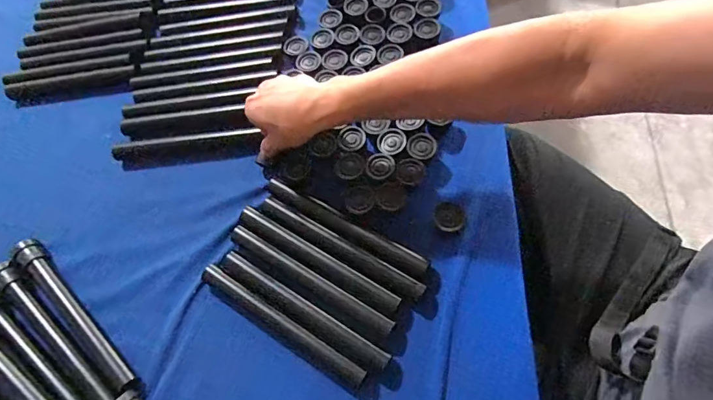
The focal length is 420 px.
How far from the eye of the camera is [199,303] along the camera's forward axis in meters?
0.496

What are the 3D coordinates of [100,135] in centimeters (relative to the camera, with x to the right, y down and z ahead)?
(-36.9, -9.3, 60.5)

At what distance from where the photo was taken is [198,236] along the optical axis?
528 mm

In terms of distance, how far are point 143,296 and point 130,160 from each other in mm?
194

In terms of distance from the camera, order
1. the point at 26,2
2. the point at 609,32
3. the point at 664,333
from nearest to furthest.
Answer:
1. the point at 609,32
2. the point at 664,333
3. the point at 26,2

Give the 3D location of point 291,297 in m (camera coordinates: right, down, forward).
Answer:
(-0.072, 0.108, 0.467)

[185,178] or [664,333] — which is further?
[185,178]

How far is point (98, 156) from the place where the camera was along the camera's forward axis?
592mm

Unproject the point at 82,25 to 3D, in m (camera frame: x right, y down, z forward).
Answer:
(-0.443, -0.283, 0.678)

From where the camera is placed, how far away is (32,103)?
2.112ft

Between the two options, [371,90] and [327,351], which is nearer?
[371,90]

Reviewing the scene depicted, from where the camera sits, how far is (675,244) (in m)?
0.533

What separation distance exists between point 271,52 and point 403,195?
0.299 metres

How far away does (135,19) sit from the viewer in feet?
2.160

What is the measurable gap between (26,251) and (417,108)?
51.0 centimetres

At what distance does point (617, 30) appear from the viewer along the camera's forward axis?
299mm

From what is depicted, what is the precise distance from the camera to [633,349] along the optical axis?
403mm

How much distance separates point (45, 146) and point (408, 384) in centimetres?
60.2

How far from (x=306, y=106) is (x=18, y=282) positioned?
0.419 metres

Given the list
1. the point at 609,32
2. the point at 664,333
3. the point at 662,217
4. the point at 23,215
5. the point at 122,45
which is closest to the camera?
the point at 609,32

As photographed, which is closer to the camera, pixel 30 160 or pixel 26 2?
pixel 30 160

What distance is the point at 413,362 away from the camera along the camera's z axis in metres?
0.432

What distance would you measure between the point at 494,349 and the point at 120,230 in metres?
0.476
